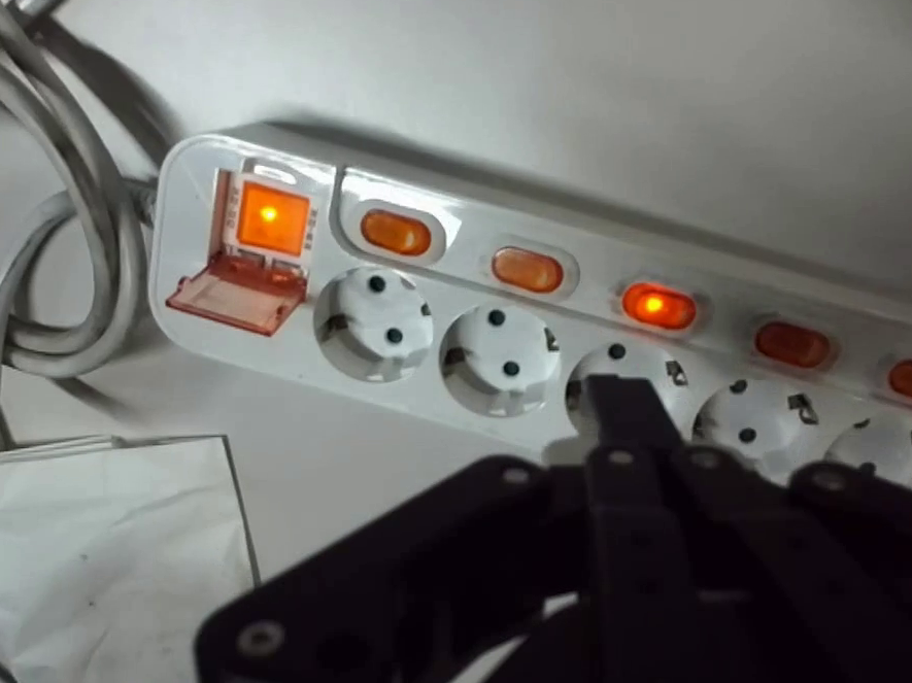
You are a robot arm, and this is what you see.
* **sensor-to-square end switch at (273, 218) distance:** 23.8cm.
* **the square end switch at (273, 218) grasp width:** 2.2cm.
